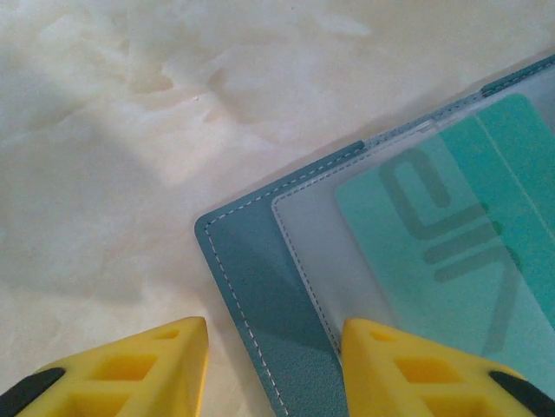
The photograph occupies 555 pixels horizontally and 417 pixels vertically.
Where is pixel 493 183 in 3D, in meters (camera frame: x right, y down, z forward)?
(0.069, -0.009, 0.105)

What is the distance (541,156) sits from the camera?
0.349 ft

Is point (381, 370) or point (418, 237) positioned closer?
point (381, 370)

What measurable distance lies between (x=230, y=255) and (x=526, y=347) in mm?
90

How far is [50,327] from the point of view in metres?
0.104

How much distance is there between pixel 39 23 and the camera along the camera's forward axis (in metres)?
0.120

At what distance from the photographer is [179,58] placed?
11.6cm

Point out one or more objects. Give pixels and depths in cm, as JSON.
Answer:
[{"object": "teal credit card", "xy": [460, 252], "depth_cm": 10.2}]

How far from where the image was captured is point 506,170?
0.106m

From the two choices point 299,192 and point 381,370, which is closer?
point 381,370

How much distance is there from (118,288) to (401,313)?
0.086m

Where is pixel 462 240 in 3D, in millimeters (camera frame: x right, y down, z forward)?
(58, 9, 103)

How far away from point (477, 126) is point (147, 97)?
0.109 metres

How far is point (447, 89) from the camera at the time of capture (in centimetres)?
11.2

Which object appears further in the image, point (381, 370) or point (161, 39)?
point (161, 39)

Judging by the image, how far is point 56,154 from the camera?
112mm

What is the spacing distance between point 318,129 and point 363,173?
20mm

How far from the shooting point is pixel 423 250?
10.3cm
